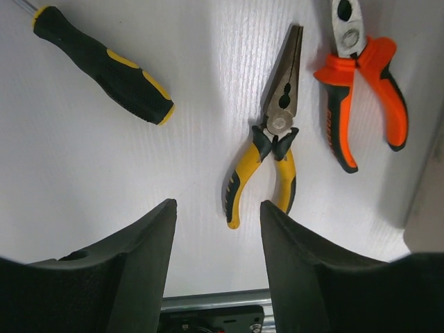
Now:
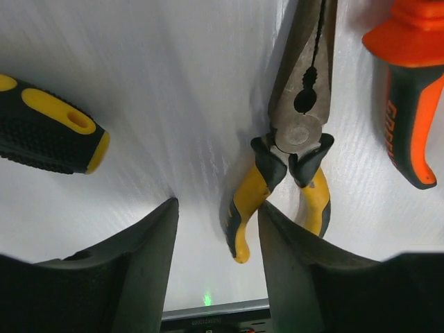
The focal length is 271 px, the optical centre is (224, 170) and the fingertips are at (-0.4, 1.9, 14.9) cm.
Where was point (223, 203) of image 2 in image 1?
[226, 172]
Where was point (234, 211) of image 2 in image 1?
[235, 177]
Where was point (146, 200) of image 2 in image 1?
[174, 158]
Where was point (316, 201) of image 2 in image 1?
[287, 173]
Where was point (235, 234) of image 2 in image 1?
[233, 197]
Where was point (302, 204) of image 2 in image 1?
[278, 176]
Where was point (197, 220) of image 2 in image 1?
[204, 180]
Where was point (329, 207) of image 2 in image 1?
[295, 181]
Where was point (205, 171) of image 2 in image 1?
[219, 144]
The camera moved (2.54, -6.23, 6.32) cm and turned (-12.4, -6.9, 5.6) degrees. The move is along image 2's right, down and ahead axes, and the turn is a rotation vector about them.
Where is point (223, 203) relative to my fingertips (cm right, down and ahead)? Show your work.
In image 1: (226, 172)
Lens distortion: small
Without the rotation = (226, 172) rotated by (12.4, 6.9, -5.6) degrees = (257, 110)
Parallax in y = 110 - 203 = -93 px
Pixels from centre = 110 - 170 = -60 px
Depth = (focal length × move down - pixels from centre × move ahead) / parallax = (271 × (-6.23) - (-60) × 6.32) / (-93) = (-1688.33 - (-379.2)) / (-93) = -1309.13 / (-93) = 14.1 cm
Right of the camera = (x - centre x) × depth / focal length = (223 - 224) × 14.1 / 271 = -0.1 cm
Down from the camera = (y - centre y) × depth / focal length = (203 - 170) × 14.1 / 271 = 1.7 cm
Offset = (right, down, depth) - fingertips = (-0.1, 1.7, 14.1) - (-0.4, 1.9, 14.9) = (0.3, -0.2, -0.8) cm
Would the fingertips close on that exact spot? yes
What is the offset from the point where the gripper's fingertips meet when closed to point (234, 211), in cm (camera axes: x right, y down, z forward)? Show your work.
In image 1: (235, 177)
Lens distortion: small
Without the rotation = (235, 177) rotated by (12.4, 6.9, -5.6) degrees = (266, 115)
Parallax in y = 115 - 211 = -96 px
Pixels from centre = 115 - 170 = -55 px
Depth = (focal length × move down - pixels from centre × move ahead) / parallax = (271 × (-6.23) - (-55) × 6.32) / (-96) = (-1688.33 - (-347.6)) / (-96) = -1340.73 / (-96) = 14.0 cm
Right of the camera = (x - centre x) × depth / focal length = (234 - 224) × 14.0 / 271 = 0.5 cm
Down from the camera = (y - centre y) × depth / focal length = (211 - 170) × 14.0 / 271 = 2.1 cm
Offset = (right, down, depth) - fingertips = (0.5, 2.1, 14.0) - (-0.4, 1.9, 14.9) = (0.9, 0.2, -0.9) cm
Would the fingertips close on that exact spot? yes
